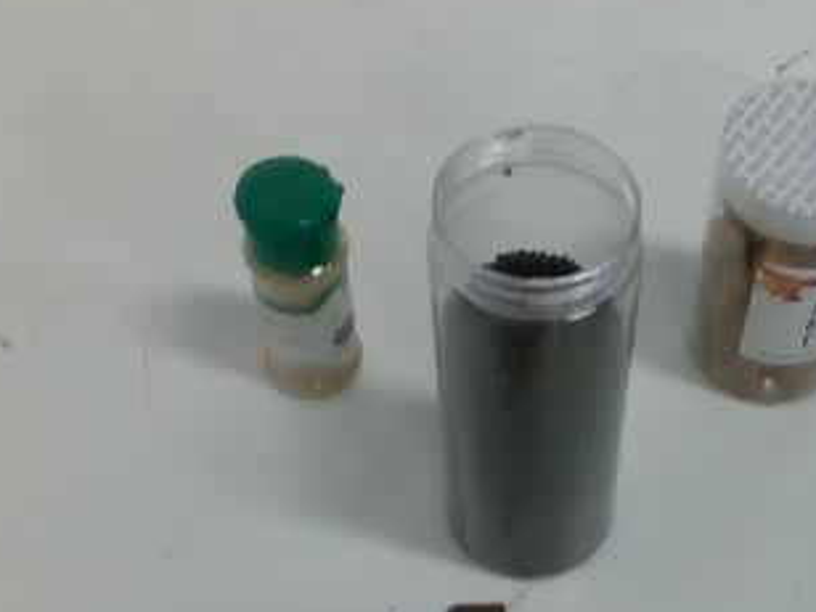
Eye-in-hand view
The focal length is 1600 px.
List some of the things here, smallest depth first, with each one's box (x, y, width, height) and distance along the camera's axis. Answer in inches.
1. clear jar with black grains: [427, 127, 217, 448], 18.8 in
2. small bottle with green cap: [233, 156, 130, 241], 21.9 in

